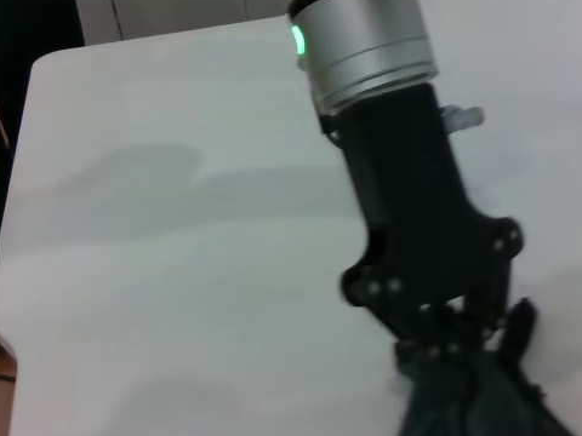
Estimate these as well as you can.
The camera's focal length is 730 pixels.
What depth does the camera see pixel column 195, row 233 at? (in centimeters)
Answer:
49.0 centimeters.
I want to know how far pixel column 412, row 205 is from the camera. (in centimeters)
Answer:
30.8 centimeters.
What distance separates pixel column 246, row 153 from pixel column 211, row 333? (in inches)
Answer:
7.4 inches.
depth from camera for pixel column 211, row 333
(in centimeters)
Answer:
41.7 centimeters.
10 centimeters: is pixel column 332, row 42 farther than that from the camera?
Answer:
Yes.
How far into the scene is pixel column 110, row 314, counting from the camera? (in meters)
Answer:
0.435 meters.
